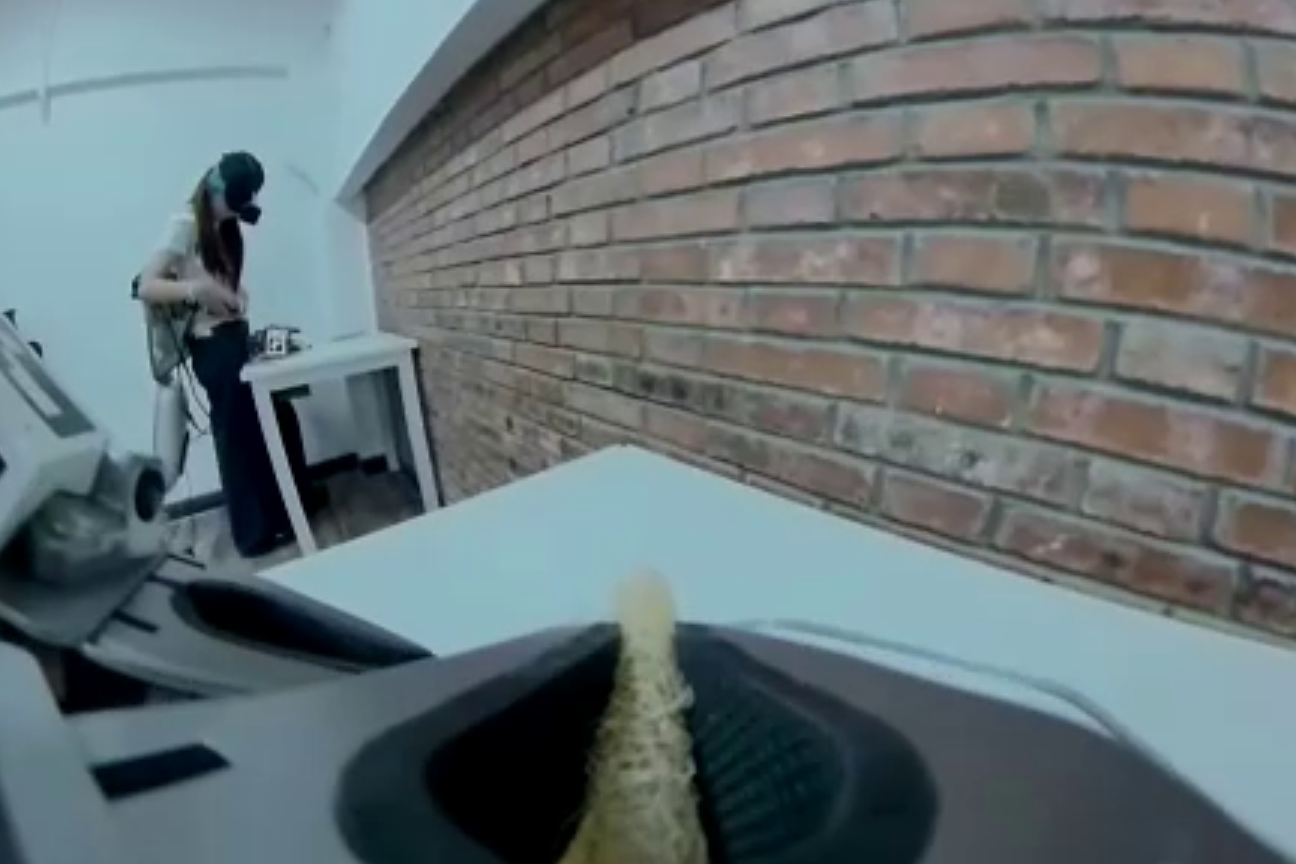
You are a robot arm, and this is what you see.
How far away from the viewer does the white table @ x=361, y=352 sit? ~1371 mm
